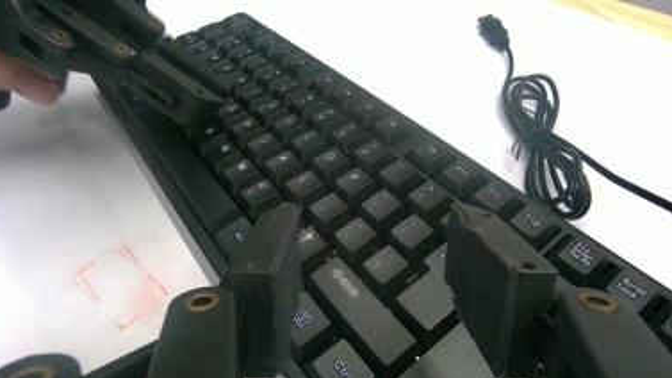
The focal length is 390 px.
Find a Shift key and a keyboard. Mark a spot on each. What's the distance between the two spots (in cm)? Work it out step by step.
Shift key: pixel (384, 343), depth ≈ 13.4 cm
Keyboard: pixel (307, 145), depth ≈ 19.9 cm
Gap across the image ≈ 8.6 cm
Depth gap = 19.9 − 13.4 = 6.5 cm
Distance = √(gap across the image² + depth gap²) = √(8.6² + 6.5²) = 10.8 cm
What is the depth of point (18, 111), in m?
0.27
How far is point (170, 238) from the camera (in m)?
0.19
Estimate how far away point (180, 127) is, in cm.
22.3
